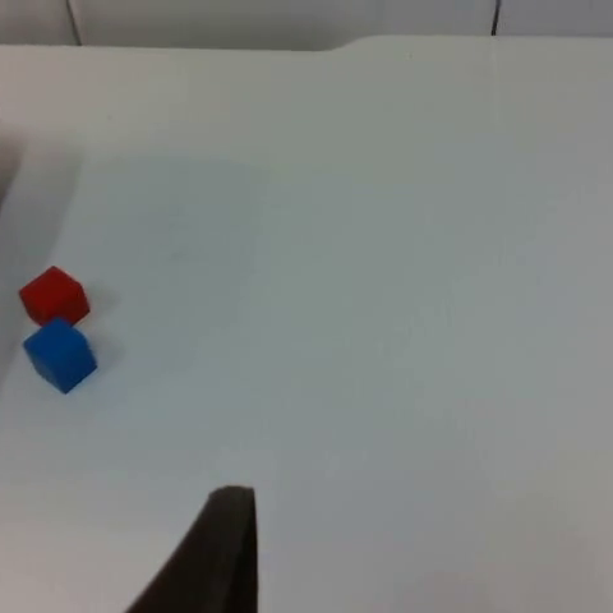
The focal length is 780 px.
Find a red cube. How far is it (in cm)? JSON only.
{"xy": [54, 294], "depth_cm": 50.8}
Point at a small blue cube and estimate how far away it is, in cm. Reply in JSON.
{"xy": [59, 351], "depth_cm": 47.4}
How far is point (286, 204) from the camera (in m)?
0.592
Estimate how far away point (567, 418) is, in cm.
45.5
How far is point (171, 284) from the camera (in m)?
0.543
